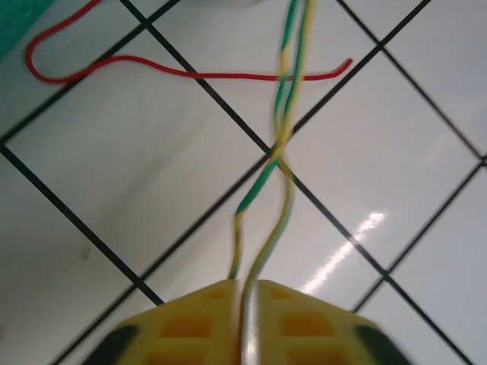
Please find the distance between the tile seen at (376,155) and the gripper's fingertips. I need it in m. Roughly is fine.
0.13
Please find the distance between the teal basket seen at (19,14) and the gripper's fingertips. I need it in m. Roughly is fine.
0.16
